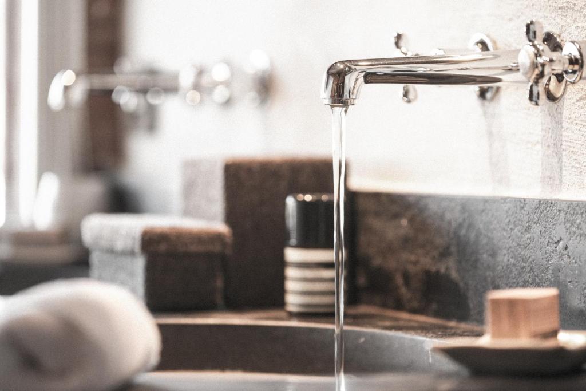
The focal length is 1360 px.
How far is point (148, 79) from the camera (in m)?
1.786
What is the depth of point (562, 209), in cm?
114.2
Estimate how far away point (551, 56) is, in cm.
111.6
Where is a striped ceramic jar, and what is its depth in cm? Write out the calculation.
Pixel: (310, 253)
Edge pixels: (309, 194), (310, 312)
Size in pixels = √((310 - 309)² + (312 - 194)²) = 118 px
Physical size ≈ 11.6 cm
Depth = focal length · physical size / size in pixels = 1360 · 11.6 / 118 = 133.7 cm
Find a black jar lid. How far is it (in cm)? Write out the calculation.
Pixel: (309, 220)
Edge pixels: (308, 194), (311, 248)
Size in pixels = √((311 - 308)² + (248 - 194)²) = 54 px
Physical size ≈ 5.3 cm
Depth = focal length · physical size / size in pixels = 1360 · 5.3 / 54 = 133.5 cm
